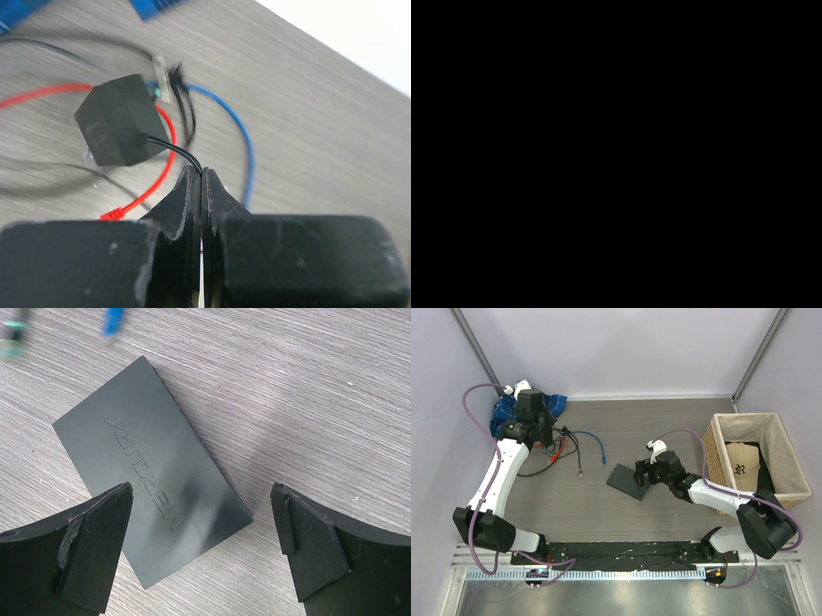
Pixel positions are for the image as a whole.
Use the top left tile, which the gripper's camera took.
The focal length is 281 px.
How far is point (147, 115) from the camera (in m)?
0.271
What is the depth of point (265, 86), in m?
0.483
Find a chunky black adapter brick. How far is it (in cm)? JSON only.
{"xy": [117, 126], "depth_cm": 25.7}
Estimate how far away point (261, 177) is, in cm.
46.5
